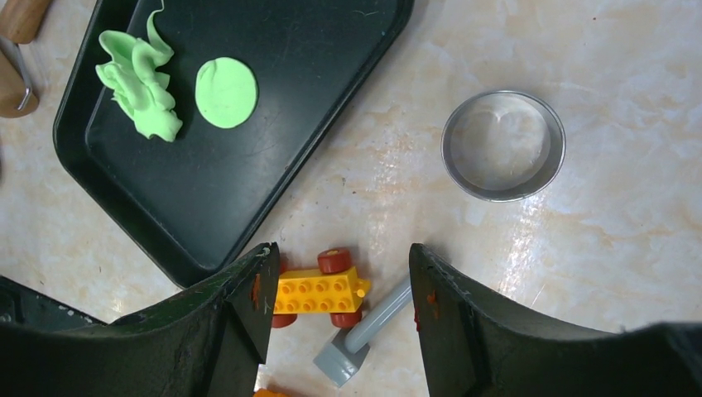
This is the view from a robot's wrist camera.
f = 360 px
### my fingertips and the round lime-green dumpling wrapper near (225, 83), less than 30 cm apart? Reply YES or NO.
YES

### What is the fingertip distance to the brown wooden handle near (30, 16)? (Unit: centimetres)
Approximately 42.7 cm.

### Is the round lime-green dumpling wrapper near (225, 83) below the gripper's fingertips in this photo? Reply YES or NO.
NO.

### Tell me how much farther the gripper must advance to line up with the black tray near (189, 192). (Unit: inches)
Looks like 6.1 in.

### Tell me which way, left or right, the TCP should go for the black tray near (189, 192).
left

